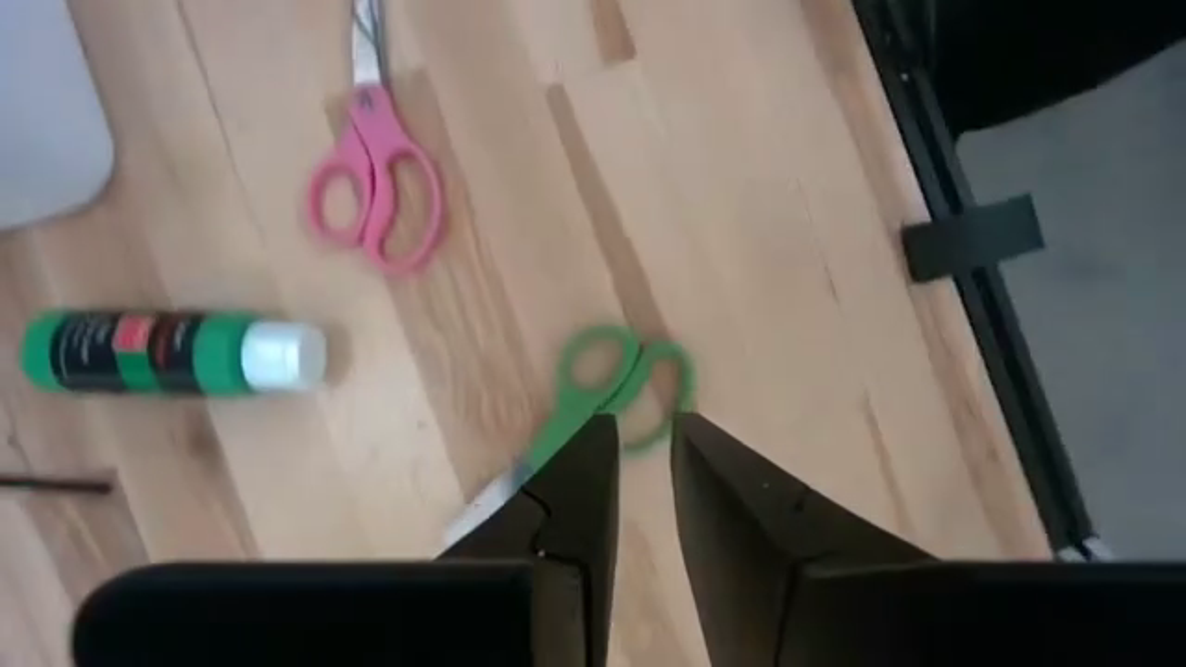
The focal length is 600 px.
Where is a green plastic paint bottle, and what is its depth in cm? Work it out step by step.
Location: (93, 351)
Edges: (172, 392), (174, 312)
Size in pixels = √((174 - 172)² + (392 - 312)²) = 80 px
True size ≈ 2.9 cm
Distance from the camera = focal length · true size / size in pixels = 600 · 2.9 / 80 = 21.8 cm
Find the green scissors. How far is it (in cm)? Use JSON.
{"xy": [582, 401], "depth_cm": 24.9}
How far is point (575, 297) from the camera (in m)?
0.256
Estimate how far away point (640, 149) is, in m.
0.258
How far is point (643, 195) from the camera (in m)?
0.258
